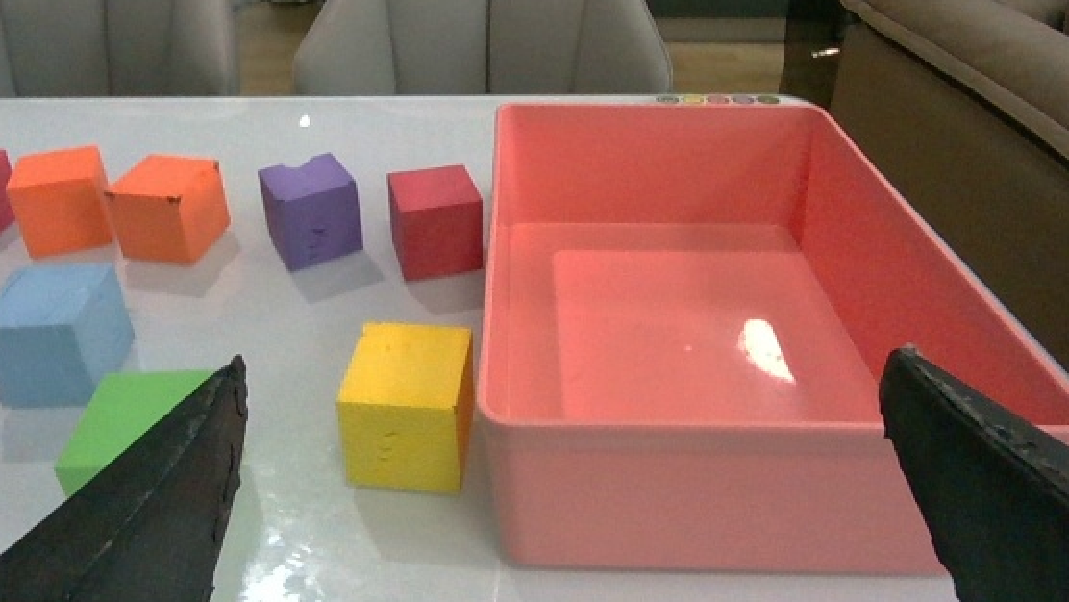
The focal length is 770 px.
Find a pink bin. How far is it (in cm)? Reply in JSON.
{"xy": [710, 275], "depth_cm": 56.4}
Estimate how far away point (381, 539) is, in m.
0.38
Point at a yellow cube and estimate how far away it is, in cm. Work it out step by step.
Position in the image: (406, 387)
Opposite edges: (399, 487), (410, 324)
Size in pixels = sqrt((410 - 399)^2 + (487 - 324)^2) = 163 px
True size ≈ 8.5 cm
Distance = focal length * true size / size in pixels = 770 * 8.5 / 163 = 40.2 cm
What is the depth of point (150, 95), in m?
1.09
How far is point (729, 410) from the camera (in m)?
0.45
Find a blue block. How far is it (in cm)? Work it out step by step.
Position in the image: (56, 333)
Opposite edges: (52, 267), (59, 405)
Size in pixels = sqrt((59 - 52)^2 + (405 - 267)^2) = 138 px
True size ≈ 8.4 cm
Distance = focal length * true size / size in pixels = 770 * 8.4 / 138 = 46.9 cm
